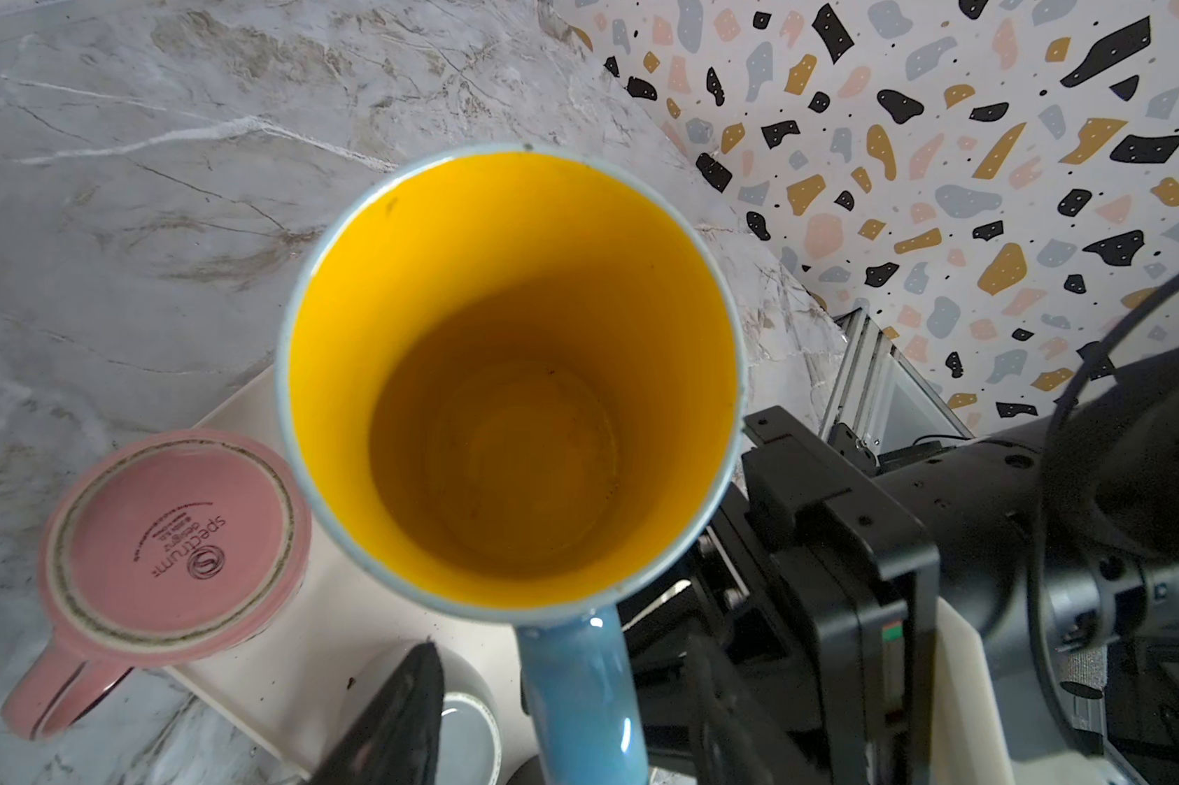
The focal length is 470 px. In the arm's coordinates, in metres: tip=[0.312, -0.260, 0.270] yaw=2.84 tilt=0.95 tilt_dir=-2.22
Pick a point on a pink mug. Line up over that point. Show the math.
Pink mug: at (176, 535)
Where the gripper would land: (563, 674)
Offset right in the picture ~ -0.101 m
Offset up in the picture ~ 0.040 m
Picture right, in the arm's axes = (cos(yaw), sin(yaw)) = (cos(2.84), sin(2.84)) = (-0.955, 0.297)
Picture up, in the arm's axes = (-sin(yaw), cos(yaw)) = (-0.297, -0.955)
Move = offset right * picture right + offset up * picture up = -0.101 * (-0.955, 0.297) + 0.040 * (-0.297, -0.955) = (0.085, -0.068) m
New position = tip + move = (0.312, -0.260) + (0.085, -0.068) = (0.397, -0.328) m
Distance to move = sqrt(0.085**2 + (-0.068)**2) = 0.109 m
Lined up already (within 0.02 m)? 0.109 >= 0.02, so no
